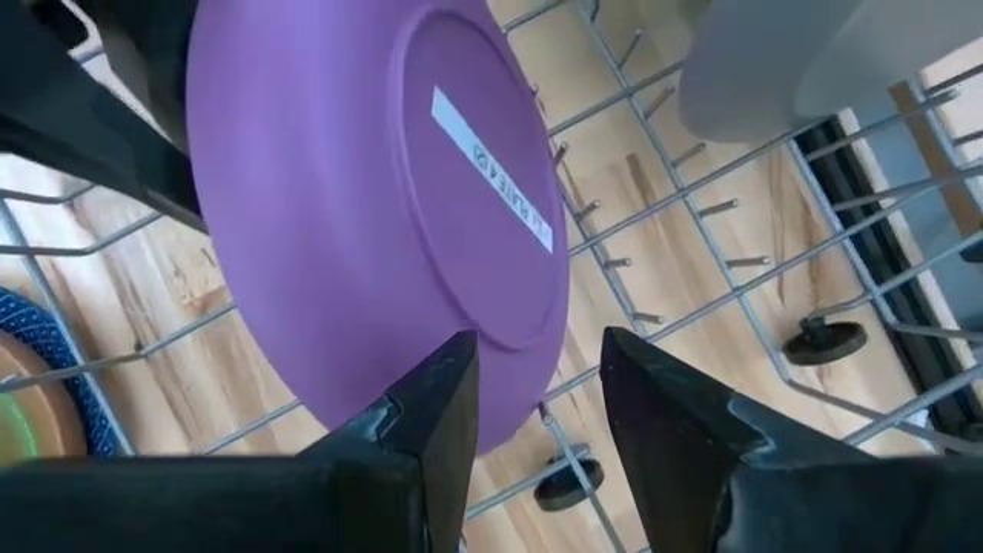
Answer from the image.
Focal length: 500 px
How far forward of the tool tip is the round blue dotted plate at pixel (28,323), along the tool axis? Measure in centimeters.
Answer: 18.1
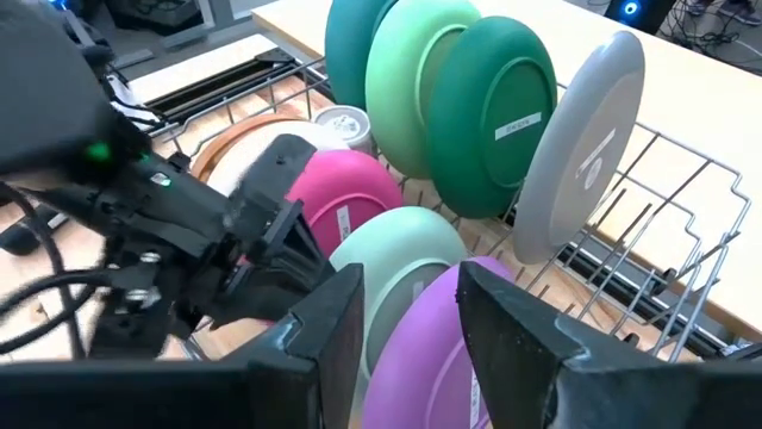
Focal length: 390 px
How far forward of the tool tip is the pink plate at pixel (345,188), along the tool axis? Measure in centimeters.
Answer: 23.2
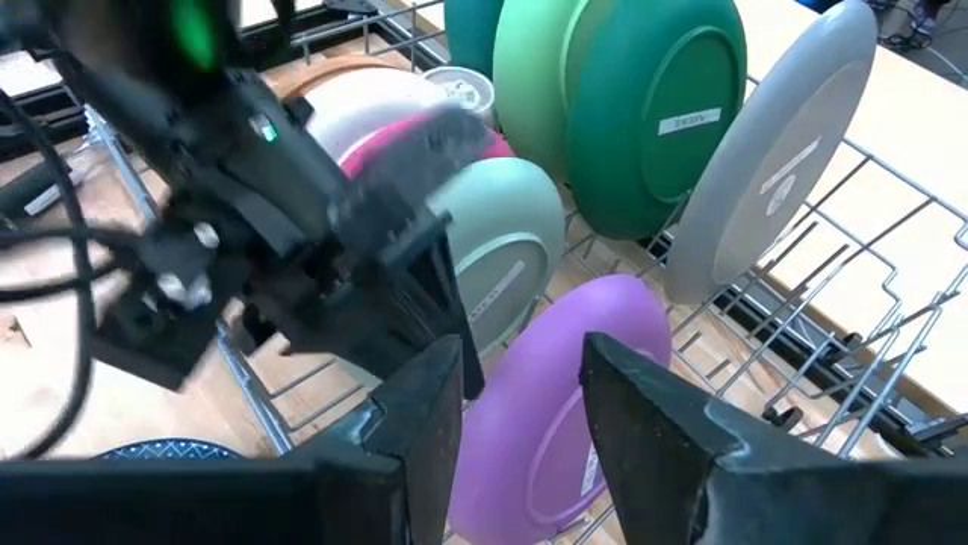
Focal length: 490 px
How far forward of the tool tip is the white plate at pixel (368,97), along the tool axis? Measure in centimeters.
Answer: 24.6
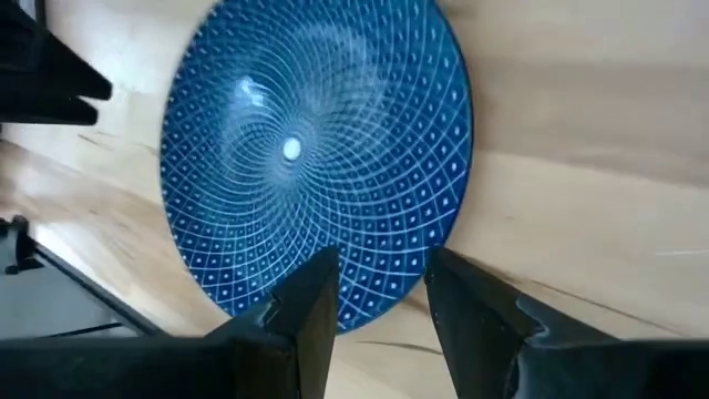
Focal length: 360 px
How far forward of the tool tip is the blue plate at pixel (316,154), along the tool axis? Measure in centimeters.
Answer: 10.6
